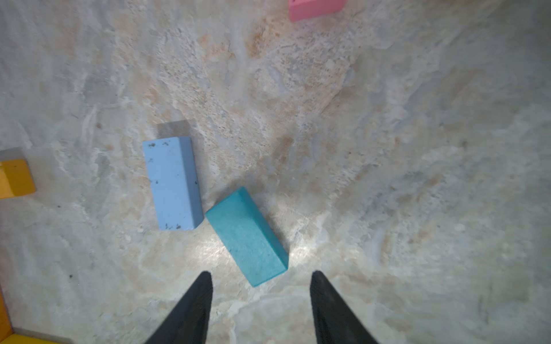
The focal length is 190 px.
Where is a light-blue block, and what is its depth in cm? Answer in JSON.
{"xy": [169, 153], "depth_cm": 12.6}
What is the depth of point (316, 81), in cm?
11.4
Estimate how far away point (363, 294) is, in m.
0.13
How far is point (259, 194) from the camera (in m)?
0.13
